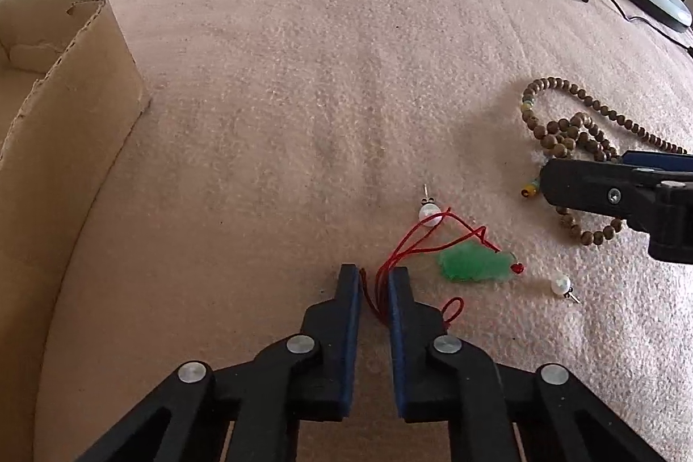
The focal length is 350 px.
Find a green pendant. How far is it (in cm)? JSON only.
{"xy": [469, 261], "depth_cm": 12.6}
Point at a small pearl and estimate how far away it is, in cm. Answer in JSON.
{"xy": [427, 210], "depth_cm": 13.3}
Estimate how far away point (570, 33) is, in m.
0.220
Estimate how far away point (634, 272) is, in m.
0.133
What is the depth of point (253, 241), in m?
0.121
